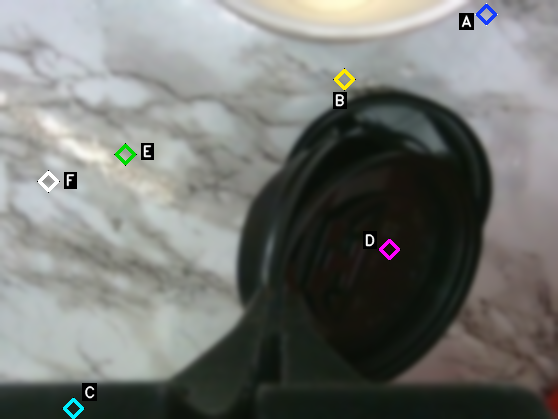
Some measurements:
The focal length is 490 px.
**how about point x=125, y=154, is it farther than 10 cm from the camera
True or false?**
True.

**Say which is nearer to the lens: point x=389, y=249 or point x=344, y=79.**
point x=389, y=249

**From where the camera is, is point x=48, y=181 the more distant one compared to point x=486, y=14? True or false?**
True.

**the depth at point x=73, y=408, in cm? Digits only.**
3.3

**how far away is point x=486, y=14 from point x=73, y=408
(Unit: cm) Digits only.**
22.4

